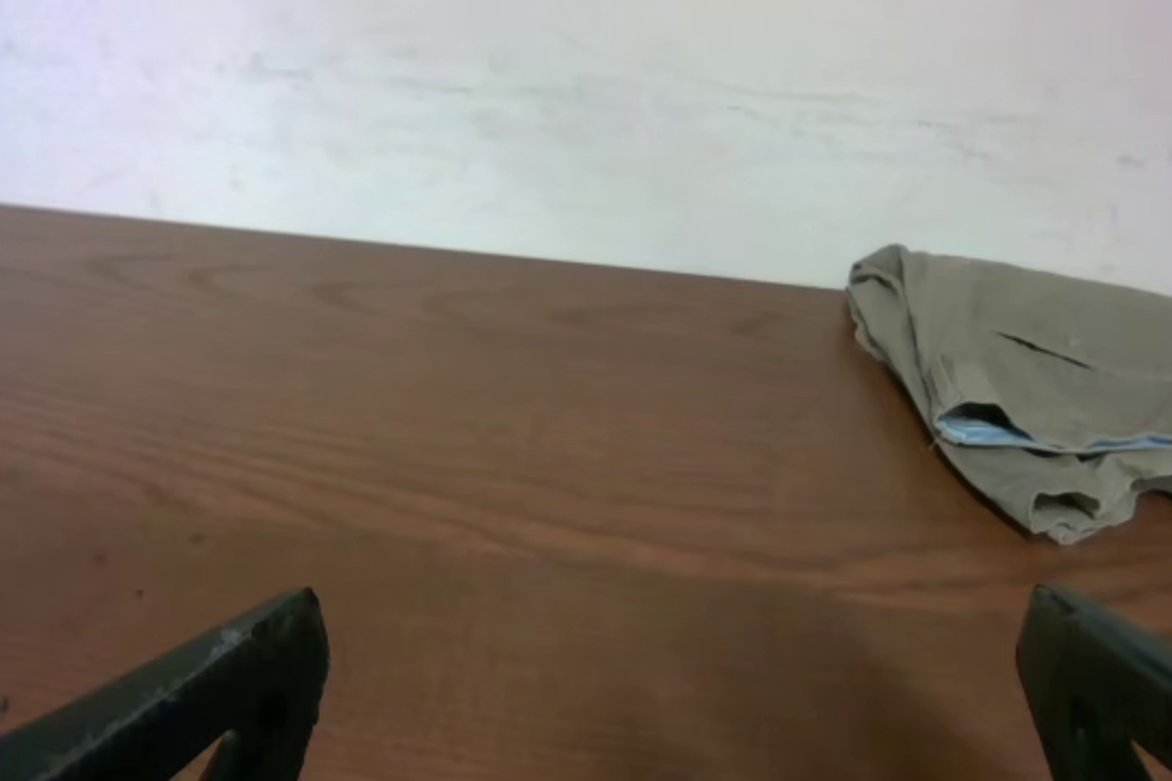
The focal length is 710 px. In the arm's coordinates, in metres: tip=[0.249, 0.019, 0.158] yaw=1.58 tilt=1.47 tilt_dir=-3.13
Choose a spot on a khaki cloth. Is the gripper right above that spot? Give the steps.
Khaki cloth: at (1092, 400)
Going straight down, the gripper lands: below the image
Gap right in the image ≈ 0.261 m
Gap up in the image ≈ 0.306 m
Image right, in the arm's axes = (cos(yaw), sin(yaw)) = (cos(1.58), sin(1.58)) = (-0.009, 1.000)
Image up, in the arm's axes = (-sin(yaw), cos(yaw)) = (-1.000, -0.009)
Move = gap right × image right + gap up × image up = 0.261 × (-0.009, 1.000) + 0.306 × (-1.000, -0.009) = (-0.308, 0.258) m
Target = tip + move = (0.249, 0.019) + (-0.308, 0.258) = (-0.059, 0.277) m
Distance to move = √((-0.308)² + 0.258²) = 0.402 m
Lined up (within 0.02 m)? 0.402 ≥ 0.02, so no
